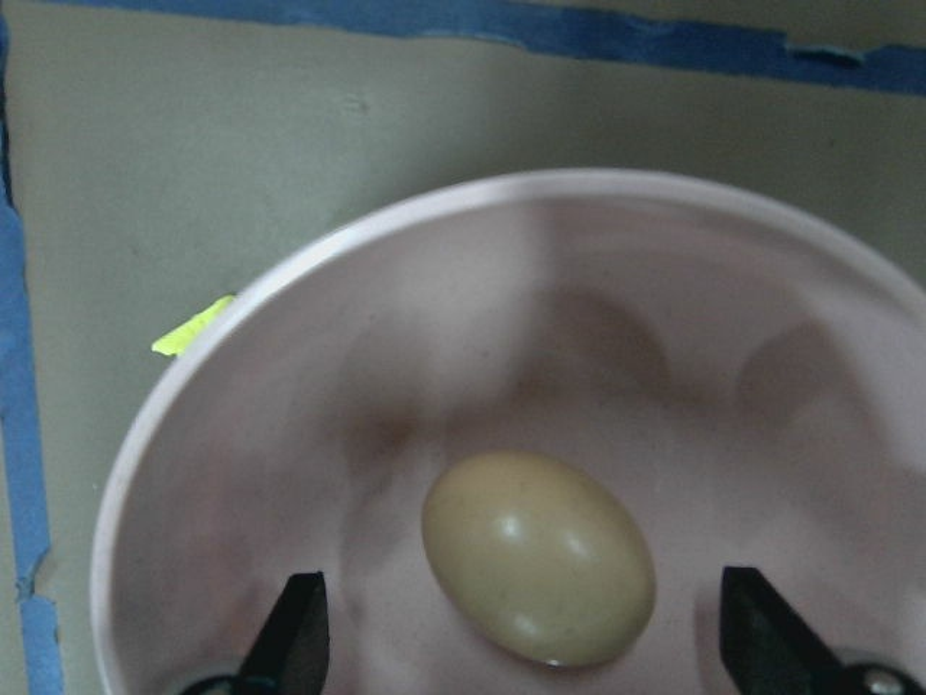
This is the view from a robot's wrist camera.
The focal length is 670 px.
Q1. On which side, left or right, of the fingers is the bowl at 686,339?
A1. My answer: right.

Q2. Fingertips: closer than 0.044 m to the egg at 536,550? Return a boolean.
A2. True

